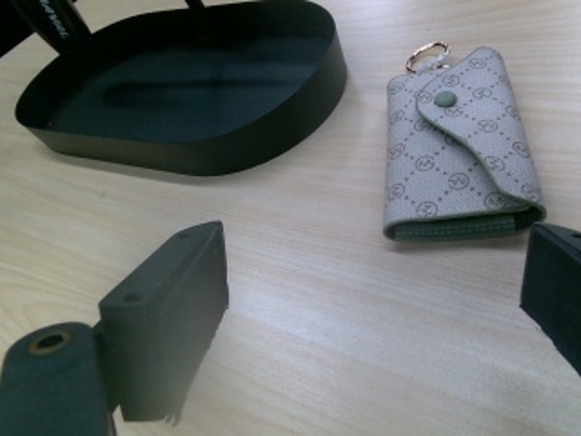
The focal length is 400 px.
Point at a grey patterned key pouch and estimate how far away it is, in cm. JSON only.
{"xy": [454, 144], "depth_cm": 17.7}
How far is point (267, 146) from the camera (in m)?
0.233
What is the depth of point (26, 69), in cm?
45.9
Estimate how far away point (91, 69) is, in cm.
38.2
